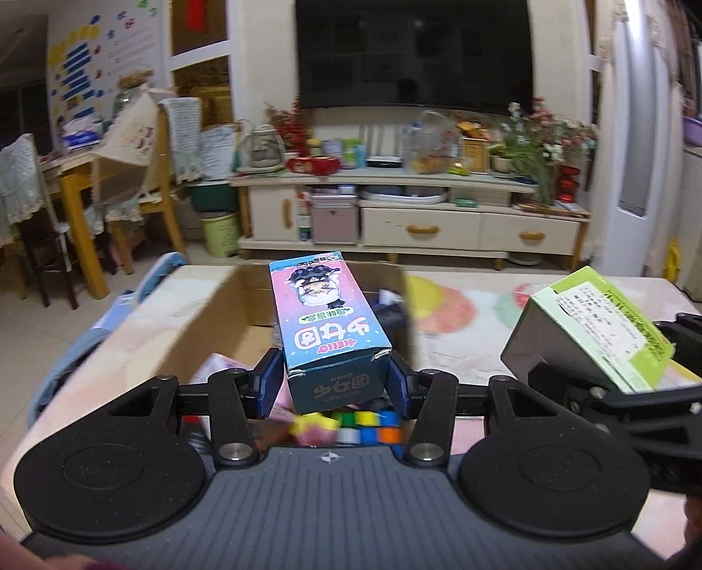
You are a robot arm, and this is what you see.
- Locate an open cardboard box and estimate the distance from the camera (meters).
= <206, 325>, 0.32 meters
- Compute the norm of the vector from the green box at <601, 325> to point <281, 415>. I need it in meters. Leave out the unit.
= 0.24
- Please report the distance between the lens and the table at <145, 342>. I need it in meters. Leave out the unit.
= 0.41
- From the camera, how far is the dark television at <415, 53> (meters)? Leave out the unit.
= 1.22
